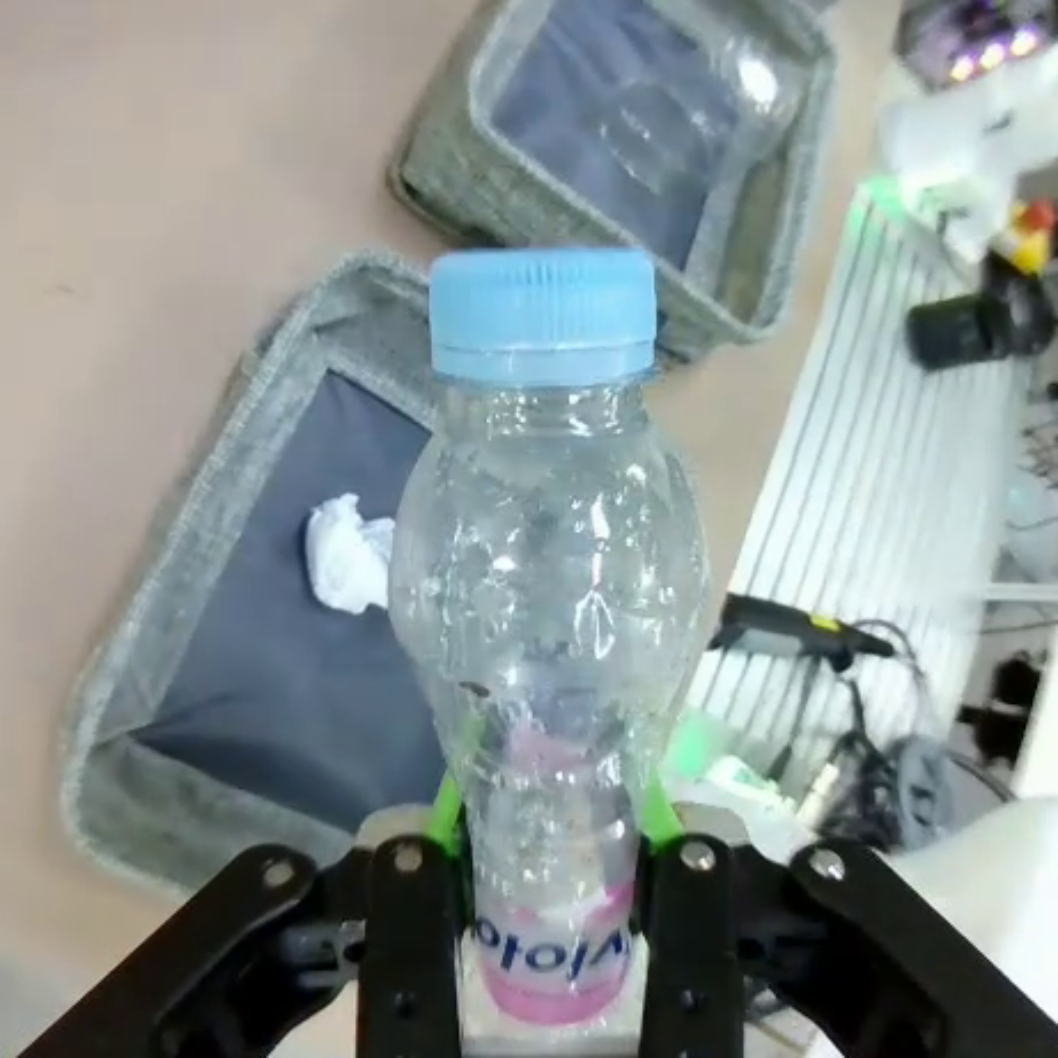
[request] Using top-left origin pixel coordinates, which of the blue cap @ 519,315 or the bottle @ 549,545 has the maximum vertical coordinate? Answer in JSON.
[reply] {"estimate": "the bottle"}
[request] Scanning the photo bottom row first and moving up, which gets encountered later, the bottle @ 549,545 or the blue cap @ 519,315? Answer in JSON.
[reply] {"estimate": "the blue cap"}
